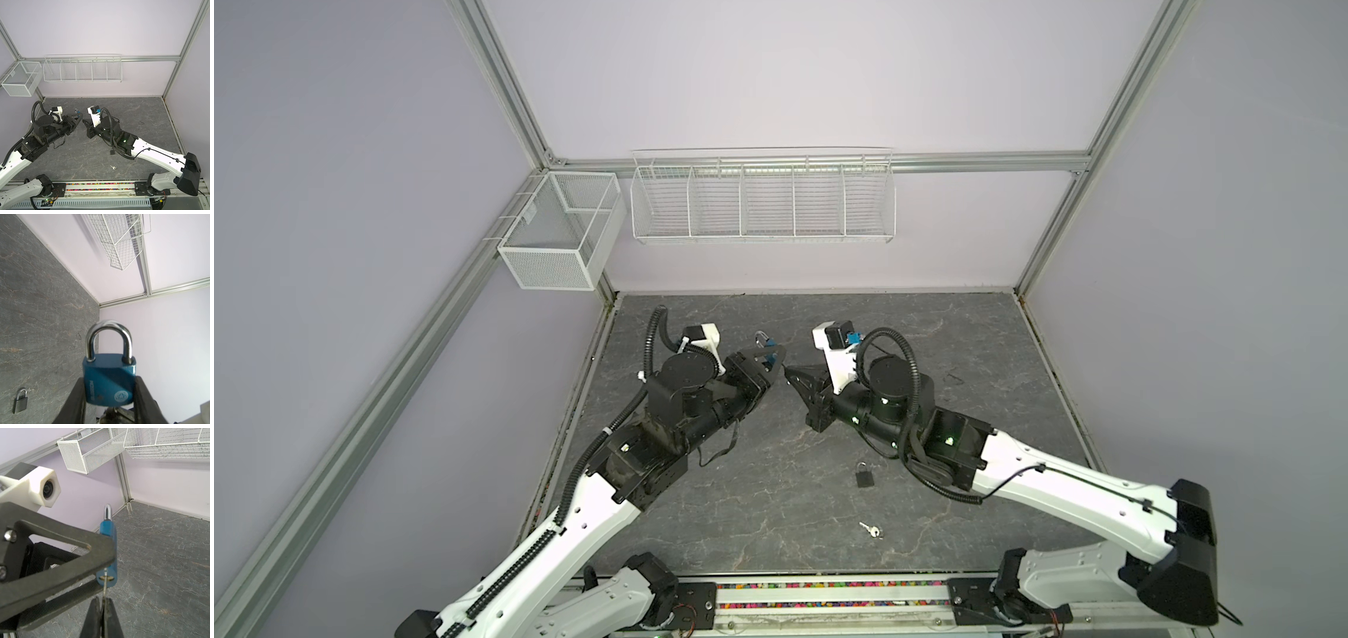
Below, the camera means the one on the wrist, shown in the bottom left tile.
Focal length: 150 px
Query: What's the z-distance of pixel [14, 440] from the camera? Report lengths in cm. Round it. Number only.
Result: 45
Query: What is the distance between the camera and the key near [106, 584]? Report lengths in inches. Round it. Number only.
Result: 4
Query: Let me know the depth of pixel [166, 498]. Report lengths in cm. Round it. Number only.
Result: 68
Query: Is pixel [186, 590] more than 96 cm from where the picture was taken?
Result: no
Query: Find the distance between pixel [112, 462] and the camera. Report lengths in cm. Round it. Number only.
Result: 73
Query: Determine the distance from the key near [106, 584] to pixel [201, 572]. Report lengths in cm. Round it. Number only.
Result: 43
